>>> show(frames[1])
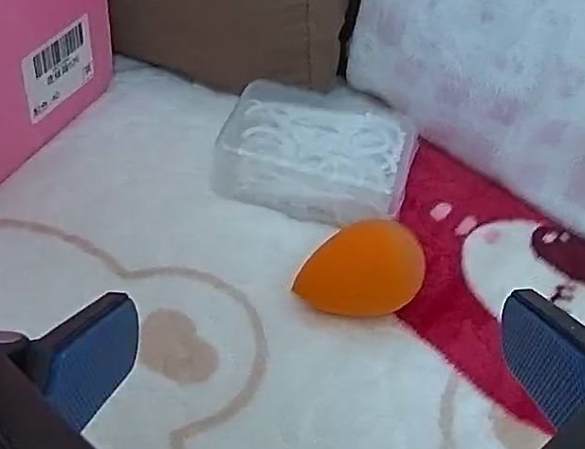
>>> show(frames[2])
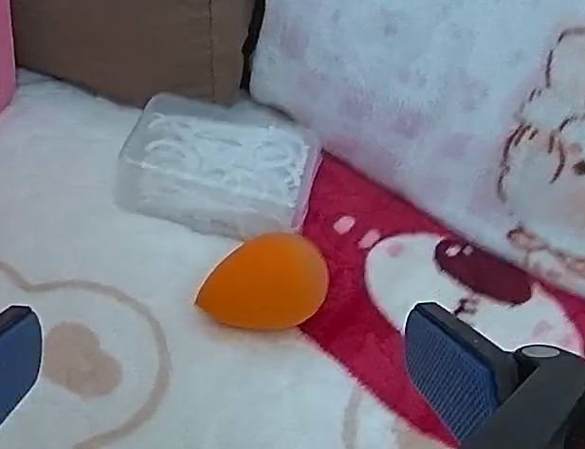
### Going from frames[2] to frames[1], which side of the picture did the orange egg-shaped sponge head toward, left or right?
Right

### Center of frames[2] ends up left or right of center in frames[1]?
Right

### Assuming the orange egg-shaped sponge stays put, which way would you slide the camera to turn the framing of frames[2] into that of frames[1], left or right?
Left

